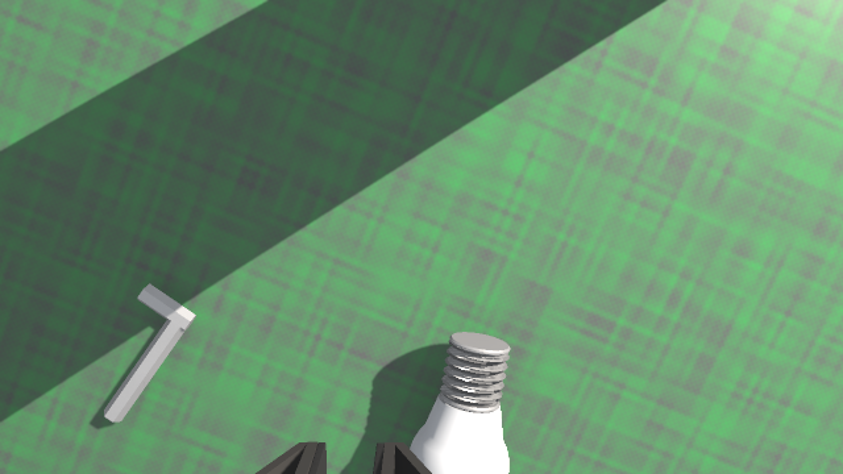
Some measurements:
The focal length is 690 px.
Query: whats the distance to the hex key from the gripper fingers
In meters, please. A rough figure will do.
Result: 0.19 meters
Query: From the TCP, which is closer: the spot at pixel [361, 344] or the bulb?
Result: The bulb
Query: How far is the spot at pixel [401, 404] in front of your fingers, counting only the direction they point in meters? A rough figure will do.
Result: 0.16 meters
Query: The spot at pixel [376, 353] is how far from the camera in meters? A rough figure will do.
Result: 0.30 meters
